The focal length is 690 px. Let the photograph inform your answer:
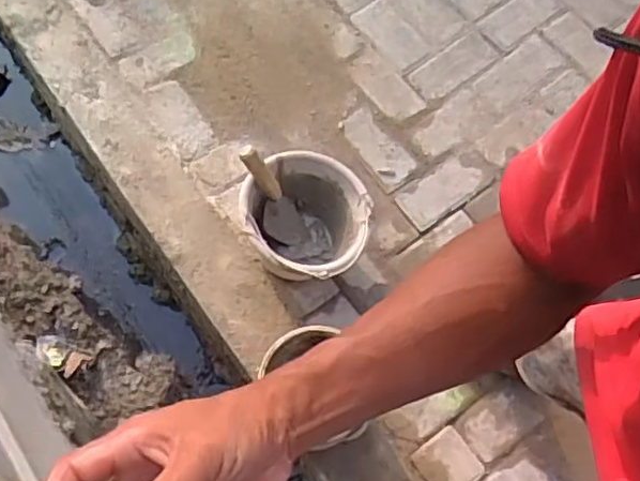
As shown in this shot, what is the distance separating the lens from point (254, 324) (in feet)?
4.148

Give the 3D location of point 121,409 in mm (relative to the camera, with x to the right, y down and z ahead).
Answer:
(-437, 371, 1515)

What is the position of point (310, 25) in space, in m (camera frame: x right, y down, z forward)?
(-0.020, -0.467, 1.471)

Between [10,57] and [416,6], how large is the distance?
1026mm

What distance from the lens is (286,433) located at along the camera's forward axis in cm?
38.4

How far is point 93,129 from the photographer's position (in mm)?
1372

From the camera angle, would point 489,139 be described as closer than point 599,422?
No

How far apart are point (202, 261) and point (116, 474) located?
0.943m

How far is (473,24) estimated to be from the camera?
1455 mm

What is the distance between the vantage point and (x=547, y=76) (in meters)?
1.421

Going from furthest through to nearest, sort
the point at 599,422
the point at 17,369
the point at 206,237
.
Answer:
the point at 206,237 > the point at 17,369 > the point at 599,422

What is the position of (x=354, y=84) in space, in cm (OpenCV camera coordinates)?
(7.3, -32.9, 143.3)

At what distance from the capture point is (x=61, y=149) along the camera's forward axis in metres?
1.693

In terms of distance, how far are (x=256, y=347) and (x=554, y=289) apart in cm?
85.5

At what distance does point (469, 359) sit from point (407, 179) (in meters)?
0.960

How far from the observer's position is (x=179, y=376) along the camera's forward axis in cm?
155.4

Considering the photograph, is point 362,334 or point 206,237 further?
point 206,237

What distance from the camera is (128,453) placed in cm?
37.0

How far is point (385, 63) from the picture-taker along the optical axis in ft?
4.723

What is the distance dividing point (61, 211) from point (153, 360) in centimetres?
43.4

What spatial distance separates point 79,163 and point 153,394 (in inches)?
23.13

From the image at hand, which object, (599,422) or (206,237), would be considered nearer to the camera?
(599,422)

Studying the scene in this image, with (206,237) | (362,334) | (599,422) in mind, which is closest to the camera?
(362,334)
